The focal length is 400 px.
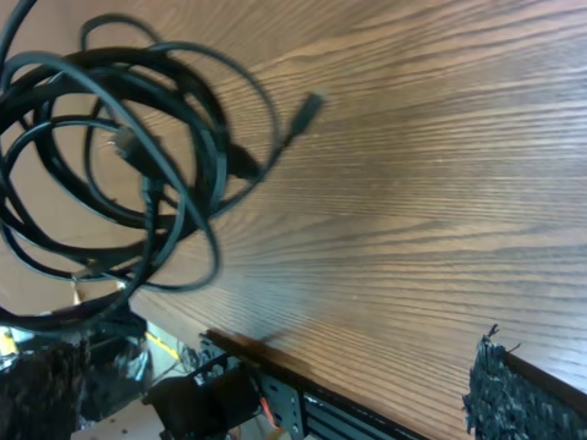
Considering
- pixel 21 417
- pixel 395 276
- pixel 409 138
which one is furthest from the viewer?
pixel 395 276

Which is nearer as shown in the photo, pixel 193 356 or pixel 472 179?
pixel 472 179

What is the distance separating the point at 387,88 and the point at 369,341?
23.8 centimetres

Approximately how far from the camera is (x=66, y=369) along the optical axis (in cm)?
8.5

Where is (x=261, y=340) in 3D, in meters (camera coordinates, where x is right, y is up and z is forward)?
(-0.045, -0.166, 0.546)

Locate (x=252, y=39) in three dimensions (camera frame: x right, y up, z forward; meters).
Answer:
(-0.045, 0.195, 0.426)

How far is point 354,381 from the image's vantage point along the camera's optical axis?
0.42m

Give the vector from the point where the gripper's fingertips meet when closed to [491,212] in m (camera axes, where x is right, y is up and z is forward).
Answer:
(0.141, 0.040, 0.186)

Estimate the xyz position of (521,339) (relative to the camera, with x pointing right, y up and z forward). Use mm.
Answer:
(162, -85, 285)

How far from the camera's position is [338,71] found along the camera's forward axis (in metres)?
0.35

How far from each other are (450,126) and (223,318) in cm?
45.4

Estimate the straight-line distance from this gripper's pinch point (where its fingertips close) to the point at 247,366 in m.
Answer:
0.46

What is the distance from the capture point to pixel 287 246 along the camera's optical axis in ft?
1.50

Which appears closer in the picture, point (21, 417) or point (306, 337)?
point (21, 417)

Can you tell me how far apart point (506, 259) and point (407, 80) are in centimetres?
15.1

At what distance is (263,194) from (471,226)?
9.63 inches

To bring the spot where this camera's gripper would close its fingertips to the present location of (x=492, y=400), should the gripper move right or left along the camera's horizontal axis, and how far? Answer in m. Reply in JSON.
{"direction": "right", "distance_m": 0.047}

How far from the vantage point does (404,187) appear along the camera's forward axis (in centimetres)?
32.8

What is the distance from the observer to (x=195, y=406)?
443 mm

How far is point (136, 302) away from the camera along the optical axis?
922 millimetres

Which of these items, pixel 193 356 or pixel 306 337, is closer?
pixel 306 337

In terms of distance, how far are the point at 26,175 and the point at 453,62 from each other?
88.4cm

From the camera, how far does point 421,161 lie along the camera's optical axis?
312mm

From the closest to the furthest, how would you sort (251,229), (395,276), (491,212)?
(491,212) < (395,276) < (251,229)

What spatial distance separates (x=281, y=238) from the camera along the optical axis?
1.517 feet

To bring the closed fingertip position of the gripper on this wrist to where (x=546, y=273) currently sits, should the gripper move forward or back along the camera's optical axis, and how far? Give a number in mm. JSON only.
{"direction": "forward", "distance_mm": 168}

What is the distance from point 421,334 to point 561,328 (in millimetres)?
110
